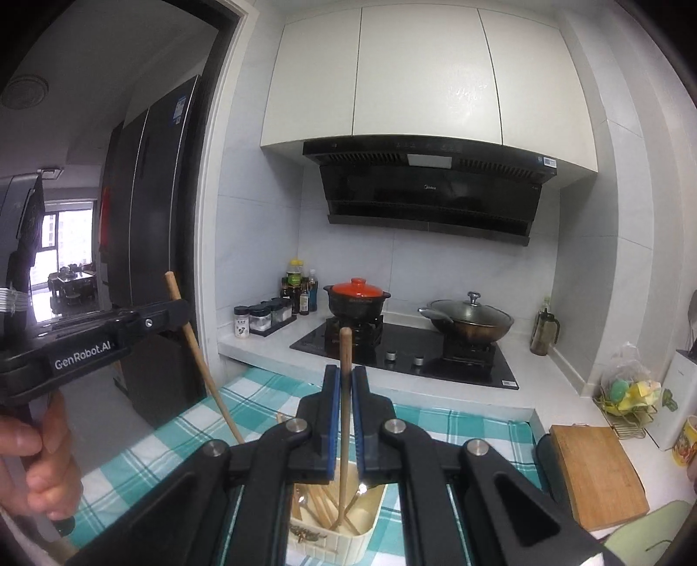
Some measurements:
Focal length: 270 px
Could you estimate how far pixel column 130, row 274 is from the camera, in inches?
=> about 37.5 in
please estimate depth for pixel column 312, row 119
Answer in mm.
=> about 779 mm
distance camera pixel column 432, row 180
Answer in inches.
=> about 34.1 in
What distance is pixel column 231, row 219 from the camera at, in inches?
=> about 32.6 in
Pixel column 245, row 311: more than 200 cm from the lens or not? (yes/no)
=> no
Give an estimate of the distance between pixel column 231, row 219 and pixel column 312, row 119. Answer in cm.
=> about 45.5 cm
